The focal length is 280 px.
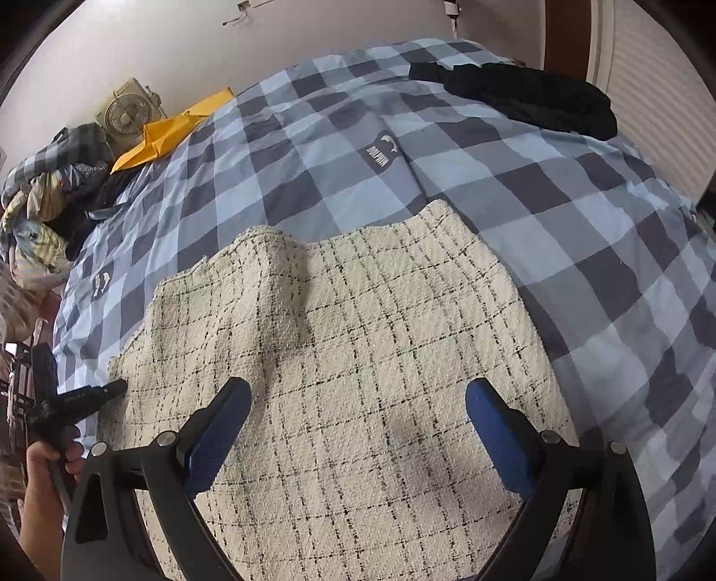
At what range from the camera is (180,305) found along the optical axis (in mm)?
260

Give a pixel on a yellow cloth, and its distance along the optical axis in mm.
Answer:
[170, 130], 471 mm

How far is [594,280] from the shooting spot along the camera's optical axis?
184mm

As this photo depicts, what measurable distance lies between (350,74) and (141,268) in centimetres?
57.6

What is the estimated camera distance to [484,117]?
311 mm

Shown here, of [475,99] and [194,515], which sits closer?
[194,515]

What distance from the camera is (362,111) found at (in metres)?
0.367

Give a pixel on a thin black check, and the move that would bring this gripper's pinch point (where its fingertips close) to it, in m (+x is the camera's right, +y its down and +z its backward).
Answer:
(358, 357), offset (-0.001, 0.002, -0.068)

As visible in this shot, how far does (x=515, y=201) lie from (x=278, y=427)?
0.985 ft

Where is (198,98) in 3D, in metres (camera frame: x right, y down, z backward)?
(-0.970, -1.251, -1.115)

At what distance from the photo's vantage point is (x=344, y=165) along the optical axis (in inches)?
12.29

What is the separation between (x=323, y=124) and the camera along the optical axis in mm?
379

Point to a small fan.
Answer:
[128, 111]

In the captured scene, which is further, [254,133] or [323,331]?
[254,133]

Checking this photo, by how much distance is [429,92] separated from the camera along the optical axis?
1.186ft

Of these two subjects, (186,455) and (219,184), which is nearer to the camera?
(186,455)

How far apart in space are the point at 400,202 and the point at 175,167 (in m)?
0.521

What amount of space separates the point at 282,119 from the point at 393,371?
0.491 meters

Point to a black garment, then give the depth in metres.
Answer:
(523, 95), 0.305 metres

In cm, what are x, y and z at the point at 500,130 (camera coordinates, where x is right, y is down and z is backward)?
(19.9, -24.4, -29.3)

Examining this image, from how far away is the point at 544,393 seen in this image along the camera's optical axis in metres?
0.146
